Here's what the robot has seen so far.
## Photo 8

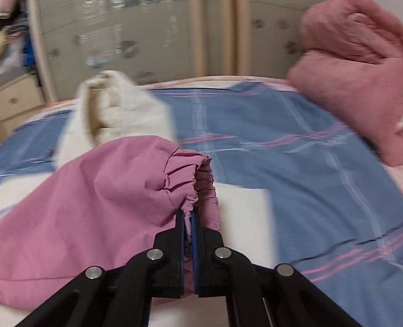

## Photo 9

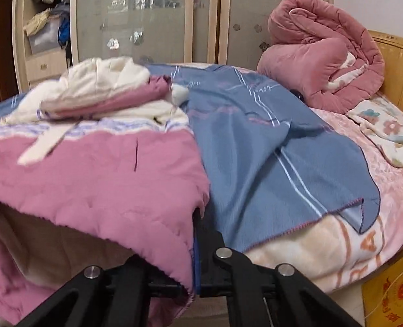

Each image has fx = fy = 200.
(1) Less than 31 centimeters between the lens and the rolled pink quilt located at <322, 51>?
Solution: No.
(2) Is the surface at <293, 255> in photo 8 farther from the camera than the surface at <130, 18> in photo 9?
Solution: No.
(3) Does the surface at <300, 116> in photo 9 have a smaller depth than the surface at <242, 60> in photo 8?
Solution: Yes.
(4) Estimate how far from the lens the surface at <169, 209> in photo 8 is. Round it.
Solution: 12 centimeters.
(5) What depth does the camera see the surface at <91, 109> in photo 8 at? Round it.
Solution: 35 centimeters.
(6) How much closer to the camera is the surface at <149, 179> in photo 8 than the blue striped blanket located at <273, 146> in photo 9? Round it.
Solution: 16 centimeters.
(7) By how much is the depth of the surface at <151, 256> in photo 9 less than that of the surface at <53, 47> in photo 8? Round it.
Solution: 57 centimeters.
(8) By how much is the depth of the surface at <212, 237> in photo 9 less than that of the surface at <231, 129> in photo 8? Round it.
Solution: 41 centimeters.
